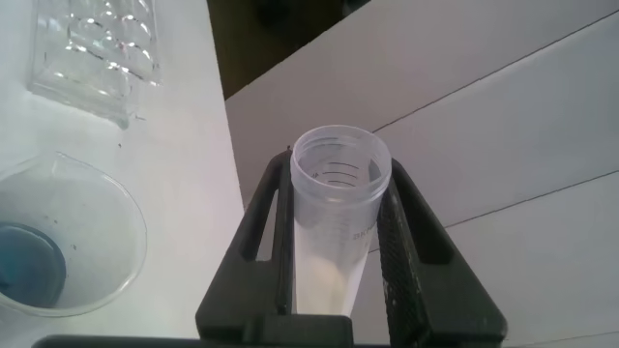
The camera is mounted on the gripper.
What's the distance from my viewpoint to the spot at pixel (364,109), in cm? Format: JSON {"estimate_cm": 112.4}
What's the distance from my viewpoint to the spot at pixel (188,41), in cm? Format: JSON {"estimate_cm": 48.4}
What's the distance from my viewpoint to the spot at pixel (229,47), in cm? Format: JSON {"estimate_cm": 231.4}
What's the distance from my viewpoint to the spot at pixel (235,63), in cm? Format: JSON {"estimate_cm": 230.1}
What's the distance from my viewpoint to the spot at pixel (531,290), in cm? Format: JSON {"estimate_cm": 66.9}
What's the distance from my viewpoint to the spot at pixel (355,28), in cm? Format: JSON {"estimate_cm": 109.0}
